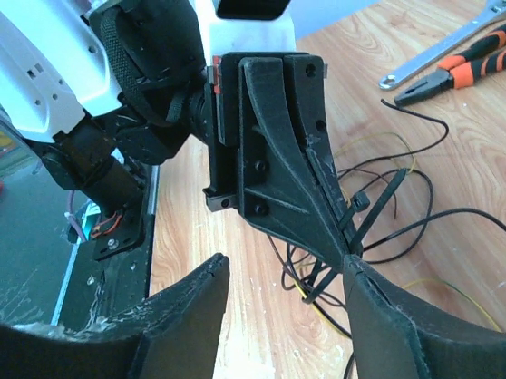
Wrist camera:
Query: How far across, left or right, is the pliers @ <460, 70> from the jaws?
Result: About 20.3 cm to the right.
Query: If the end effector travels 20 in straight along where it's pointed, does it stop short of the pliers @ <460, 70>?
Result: No
